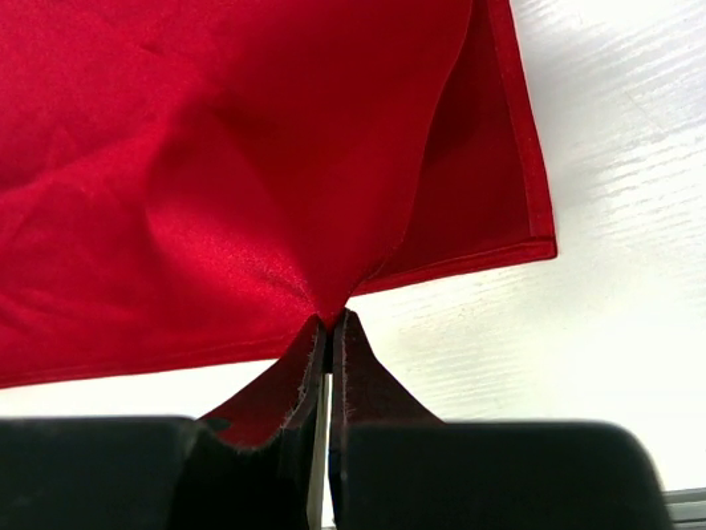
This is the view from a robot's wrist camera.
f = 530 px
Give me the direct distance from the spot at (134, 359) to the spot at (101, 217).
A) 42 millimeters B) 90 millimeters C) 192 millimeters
B

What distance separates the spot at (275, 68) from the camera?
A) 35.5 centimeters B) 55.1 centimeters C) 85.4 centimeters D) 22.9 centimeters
D

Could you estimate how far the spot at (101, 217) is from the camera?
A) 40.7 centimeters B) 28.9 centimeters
B

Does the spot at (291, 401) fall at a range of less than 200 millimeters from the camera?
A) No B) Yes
B

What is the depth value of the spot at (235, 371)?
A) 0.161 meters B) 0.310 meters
B

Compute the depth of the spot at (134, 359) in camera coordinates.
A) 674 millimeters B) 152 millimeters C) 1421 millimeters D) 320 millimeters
D

